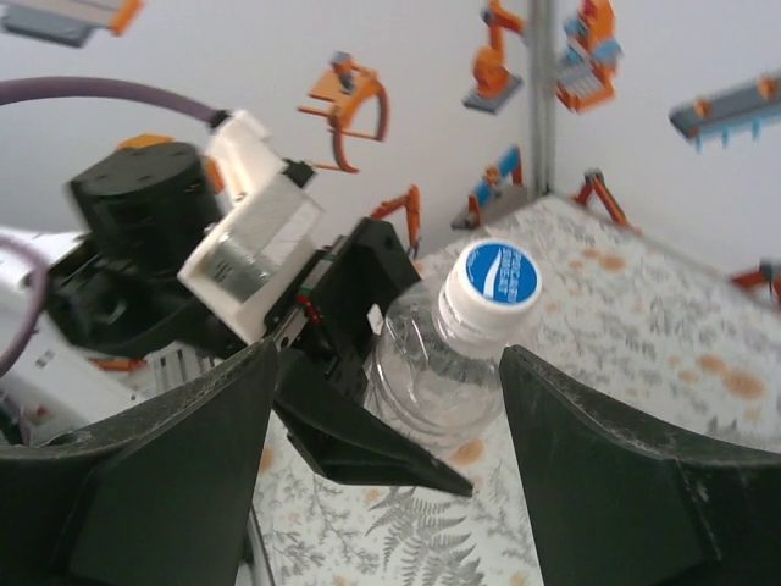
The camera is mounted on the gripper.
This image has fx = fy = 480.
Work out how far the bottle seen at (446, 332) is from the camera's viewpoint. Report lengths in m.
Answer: Approximately 0.173 m.
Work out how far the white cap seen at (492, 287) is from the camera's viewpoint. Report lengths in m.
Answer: Approximately 0.154 m.
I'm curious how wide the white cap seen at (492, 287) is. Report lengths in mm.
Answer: Approximately 27 mm.
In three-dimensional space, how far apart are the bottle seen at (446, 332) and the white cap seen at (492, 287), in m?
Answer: About 0.029 m apart.
